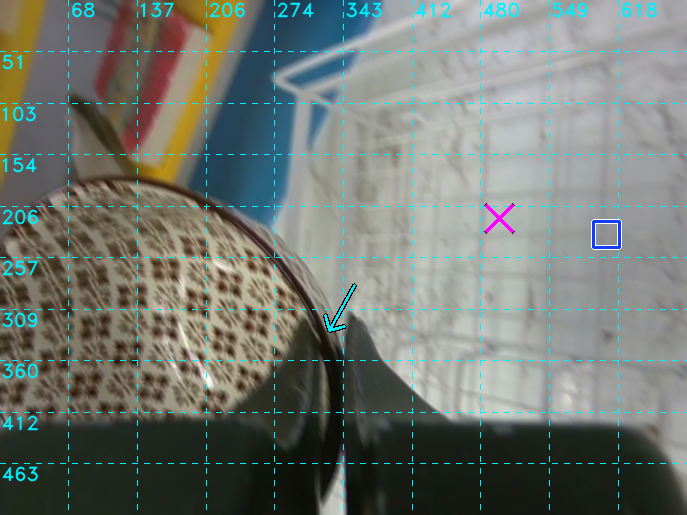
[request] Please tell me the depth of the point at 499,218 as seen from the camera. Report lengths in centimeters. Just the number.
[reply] 36.0
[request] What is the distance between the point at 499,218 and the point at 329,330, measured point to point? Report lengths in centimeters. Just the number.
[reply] 27.0
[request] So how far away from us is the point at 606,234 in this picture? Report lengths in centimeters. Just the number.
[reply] 30.4
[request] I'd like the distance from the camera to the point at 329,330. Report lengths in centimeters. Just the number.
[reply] 12.4
